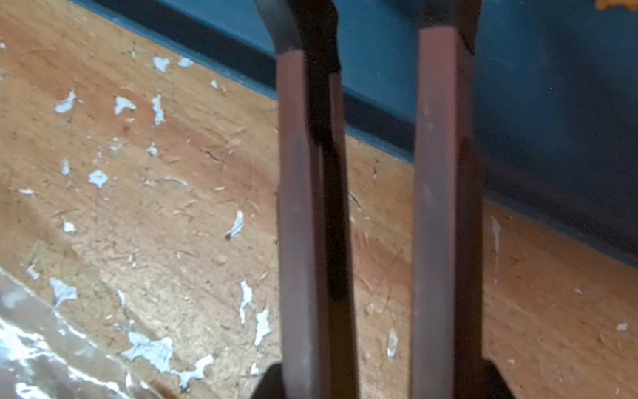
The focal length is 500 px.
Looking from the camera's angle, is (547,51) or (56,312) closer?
(547,51)

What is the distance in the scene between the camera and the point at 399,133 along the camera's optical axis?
14.7 cm

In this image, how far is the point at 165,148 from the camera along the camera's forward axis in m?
0.164

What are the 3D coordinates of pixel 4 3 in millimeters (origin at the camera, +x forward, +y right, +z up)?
(163, -99, 59)

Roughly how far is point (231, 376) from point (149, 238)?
0.048 metres

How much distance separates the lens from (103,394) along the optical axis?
0.180m

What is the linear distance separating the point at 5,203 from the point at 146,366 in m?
0.065

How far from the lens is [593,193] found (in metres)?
0.144

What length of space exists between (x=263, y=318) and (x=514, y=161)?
91mm

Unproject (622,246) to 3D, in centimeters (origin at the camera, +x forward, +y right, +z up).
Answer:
(14.0, 8.9, -1.3)

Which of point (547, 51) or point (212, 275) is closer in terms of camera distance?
point (547, 51)

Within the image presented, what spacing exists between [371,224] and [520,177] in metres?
0.048

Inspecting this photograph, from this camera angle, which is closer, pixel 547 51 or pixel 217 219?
pixel 547 51

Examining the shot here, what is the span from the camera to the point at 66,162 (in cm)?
16.9

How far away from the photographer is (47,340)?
0.180 metres

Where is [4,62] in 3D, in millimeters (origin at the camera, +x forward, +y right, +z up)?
(167, -98, 42)

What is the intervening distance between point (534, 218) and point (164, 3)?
0.127 meters

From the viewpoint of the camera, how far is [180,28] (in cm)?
15.1

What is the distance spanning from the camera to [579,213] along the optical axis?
146 mm

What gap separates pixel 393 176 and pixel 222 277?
0.202 feet

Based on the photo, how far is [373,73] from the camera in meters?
0.147
